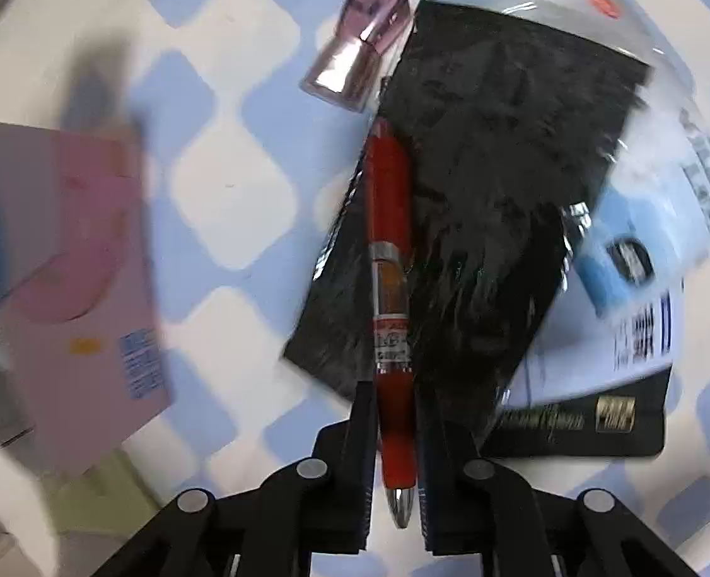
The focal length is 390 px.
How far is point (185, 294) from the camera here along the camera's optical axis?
0.650 ft

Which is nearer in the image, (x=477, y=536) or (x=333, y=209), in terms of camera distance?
(x=477, y=536)

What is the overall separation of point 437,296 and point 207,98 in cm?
15.7

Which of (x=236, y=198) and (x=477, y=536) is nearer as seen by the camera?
(x=477, y=536)

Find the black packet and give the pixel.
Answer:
(485, 178)

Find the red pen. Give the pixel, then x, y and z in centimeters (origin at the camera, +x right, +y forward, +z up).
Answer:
(389, 228), at (1.1, 13.0, 2.0)

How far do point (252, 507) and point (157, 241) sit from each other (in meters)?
0.173

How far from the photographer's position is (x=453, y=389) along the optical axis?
0.451 feet

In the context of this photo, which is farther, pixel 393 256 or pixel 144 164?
pixel 144 164

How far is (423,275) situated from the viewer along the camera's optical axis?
13.8cm

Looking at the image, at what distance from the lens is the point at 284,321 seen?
0.596 ft

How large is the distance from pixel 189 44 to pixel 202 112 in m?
0.051

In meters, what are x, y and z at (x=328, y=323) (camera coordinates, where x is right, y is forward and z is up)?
(-0.011, 0.159, -0.014)

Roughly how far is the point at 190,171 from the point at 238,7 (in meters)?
0.096

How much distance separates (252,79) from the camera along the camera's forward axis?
0.170 meters

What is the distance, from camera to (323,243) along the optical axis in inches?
6.68

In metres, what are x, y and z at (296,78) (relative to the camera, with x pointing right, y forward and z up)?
(-0.030, 0.163, 0.098)

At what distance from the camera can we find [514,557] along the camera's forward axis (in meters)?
0.048

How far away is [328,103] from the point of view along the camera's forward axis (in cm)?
15.9
